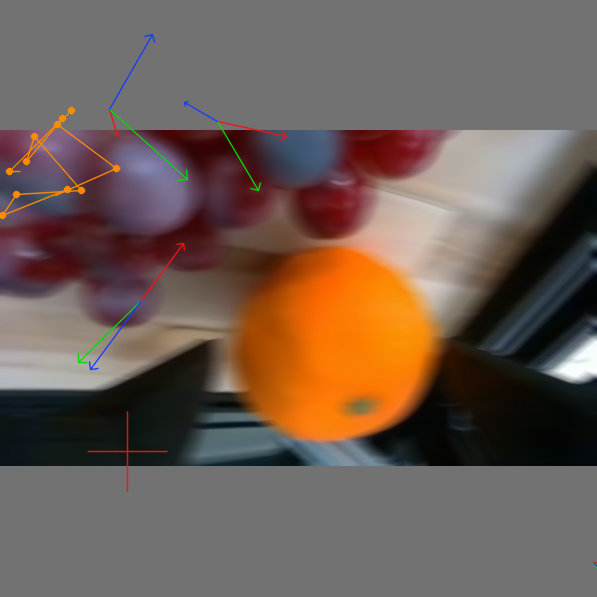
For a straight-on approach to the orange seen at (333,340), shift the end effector 0 centimetres left and 1 centimetre up.
